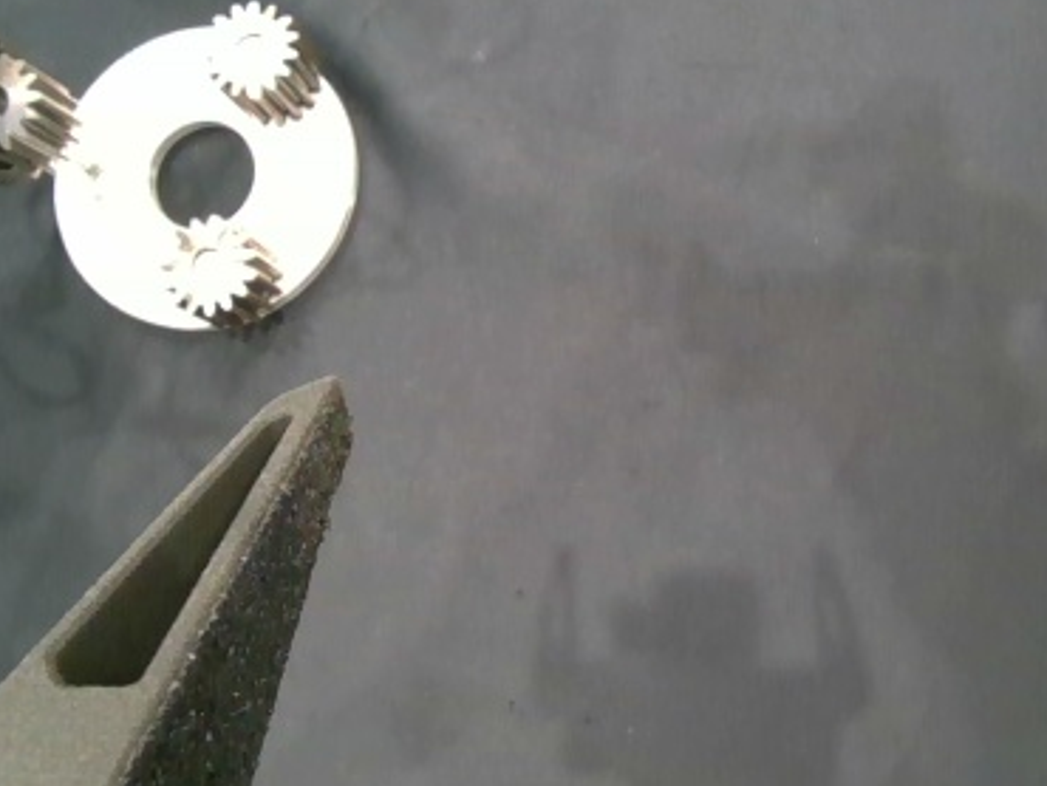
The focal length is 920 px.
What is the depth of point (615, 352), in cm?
38.8
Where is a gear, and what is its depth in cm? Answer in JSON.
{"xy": [261, 55], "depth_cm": 37.9}
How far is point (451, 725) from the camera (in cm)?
37.8
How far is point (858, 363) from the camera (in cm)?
37.8
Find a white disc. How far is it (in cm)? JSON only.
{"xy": [148, 103], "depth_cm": 40.5}
